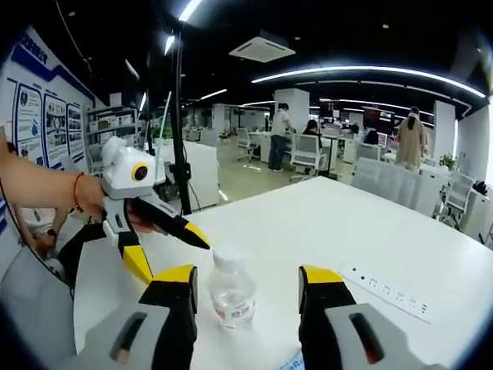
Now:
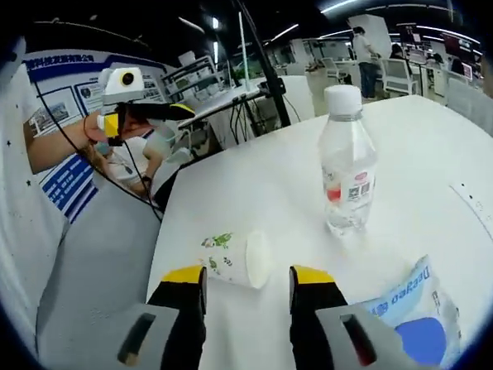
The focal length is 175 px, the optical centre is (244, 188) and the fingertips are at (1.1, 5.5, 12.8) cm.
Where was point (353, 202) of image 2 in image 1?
[236, 318]
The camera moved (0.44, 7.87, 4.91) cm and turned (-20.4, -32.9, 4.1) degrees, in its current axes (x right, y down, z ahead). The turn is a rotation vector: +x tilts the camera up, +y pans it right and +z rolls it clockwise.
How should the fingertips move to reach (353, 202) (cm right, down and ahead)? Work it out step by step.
In image 1: (236, 318)
Lens distortion: too large to triangulate
Depth by eye ≈ 14.4 cm
Right of the camera ≈ 10.5 cm
Down from the camera ≈ 1.3 cm
From the fingertips = (right, down, depth) − fingertips = (10.5, 1.3, 14.4) − (1.1, 5.5, 12.8) = (9.4, -4.2, 1.6) cm
Between the fingers? no
